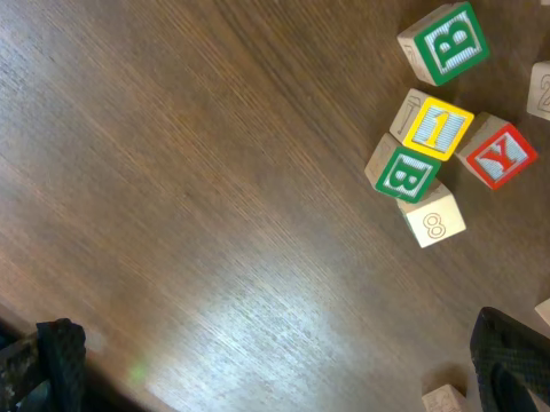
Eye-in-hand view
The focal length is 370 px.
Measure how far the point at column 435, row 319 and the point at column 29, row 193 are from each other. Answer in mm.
335 millimetres
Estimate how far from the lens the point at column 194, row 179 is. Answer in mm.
261 millimetres
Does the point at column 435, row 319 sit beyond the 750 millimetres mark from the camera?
no
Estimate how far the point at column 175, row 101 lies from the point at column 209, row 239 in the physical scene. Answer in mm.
104 millimetres
